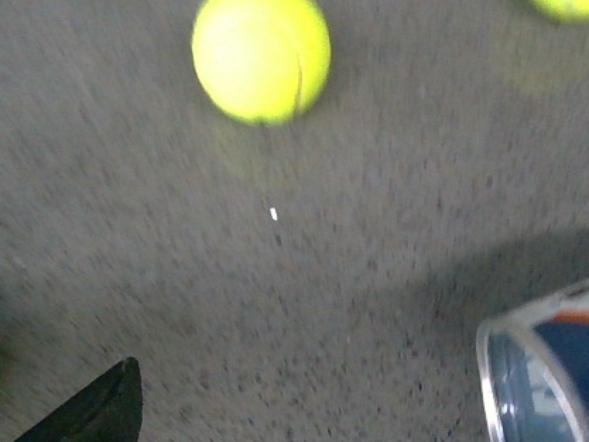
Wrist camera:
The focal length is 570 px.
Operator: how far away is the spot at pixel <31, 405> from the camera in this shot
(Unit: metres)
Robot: 0.236
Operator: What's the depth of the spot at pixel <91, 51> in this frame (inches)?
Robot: 13.2
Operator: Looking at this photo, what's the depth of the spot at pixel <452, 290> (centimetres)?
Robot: 25.8
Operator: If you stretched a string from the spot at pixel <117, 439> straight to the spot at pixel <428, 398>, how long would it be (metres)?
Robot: 0.174
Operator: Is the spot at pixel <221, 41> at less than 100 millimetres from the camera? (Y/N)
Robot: N
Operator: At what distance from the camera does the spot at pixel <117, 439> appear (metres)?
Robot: 0.088
